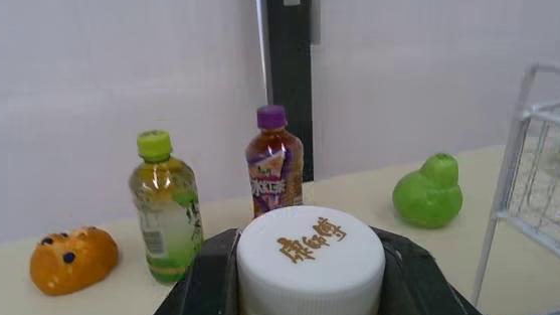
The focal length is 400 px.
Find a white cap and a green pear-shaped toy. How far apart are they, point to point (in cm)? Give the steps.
White cap: at (311, 260), depth ≈ 7.7 cm
Green pear-shaped toy: at (428, 194), depth ≈ 43.9 cm
Offset in the image plane ≈ 17.2 cm
Depth offset = 43.9 − 7.7 = 36.2 cm
Distance = √(offset in the image plane² + depth offset²) = √(17.2² + 36.2²) = 40.1 cm
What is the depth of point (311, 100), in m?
0.678
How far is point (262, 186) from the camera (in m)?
0.412
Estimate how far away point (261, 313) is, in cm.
7.7
